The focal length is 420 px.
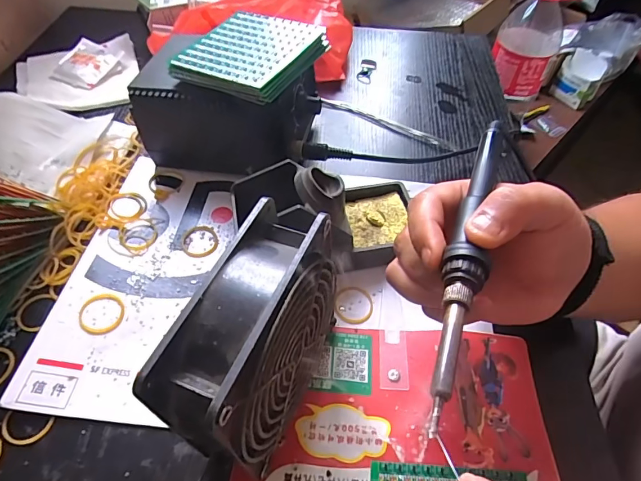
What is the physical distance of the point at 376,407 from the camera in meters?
0.28

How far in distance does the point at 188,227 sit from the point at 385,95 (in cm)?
27.2

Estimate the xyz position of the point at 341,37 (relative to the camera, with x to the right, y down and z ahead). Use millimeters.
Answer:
(25, -239, 500)

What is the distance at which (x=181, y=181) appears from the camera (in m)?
0.41

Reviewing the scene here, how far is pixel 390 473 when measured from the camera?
0.25 meters

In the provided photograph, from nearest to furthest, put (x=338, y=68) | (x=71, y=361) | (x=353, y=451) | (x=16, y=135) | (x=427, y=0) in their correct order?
(x=353, y=451) < (x=71, y=361) < (x=16, y=135) < (x=338, y=68) < (x=427, y=0)

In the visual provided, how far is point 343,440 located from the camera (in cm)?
26.9

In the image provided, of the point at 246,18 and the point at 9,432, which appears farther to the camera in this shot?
the point at 246,18

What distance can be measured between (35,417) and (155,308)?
0.10m

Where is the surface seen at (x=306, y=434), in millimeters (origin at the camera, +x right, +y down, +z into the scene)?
(-8, 123, 269)

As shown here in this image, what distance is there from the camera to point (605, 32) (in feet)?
3.11

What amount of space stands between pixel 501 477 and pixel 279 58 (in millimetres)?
332

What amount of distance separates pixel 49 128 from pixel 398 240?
0.38 m

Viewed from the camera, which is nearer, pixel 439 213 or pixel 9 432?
pixel 439 213

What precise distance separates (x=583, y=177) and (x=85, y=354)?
1759 mm

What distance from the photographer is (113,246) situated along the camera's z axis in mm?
355

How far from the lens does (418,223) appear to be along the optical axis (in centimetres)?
21.6

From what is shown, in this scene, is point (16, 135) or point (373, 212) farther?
point (16, 135)

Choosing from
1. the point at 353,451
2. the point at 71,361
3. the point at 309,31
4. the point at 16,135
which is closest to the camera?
the point at 353,451

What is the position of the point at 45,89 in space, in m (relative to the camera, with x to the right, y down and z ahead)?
(-0.302, -0.166, 0.475)

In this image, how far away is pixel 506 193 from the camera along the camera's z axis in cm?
19.7

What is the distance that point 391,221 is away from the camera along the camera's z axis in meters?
0.36

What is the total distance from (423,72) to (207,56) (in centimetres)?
29.1
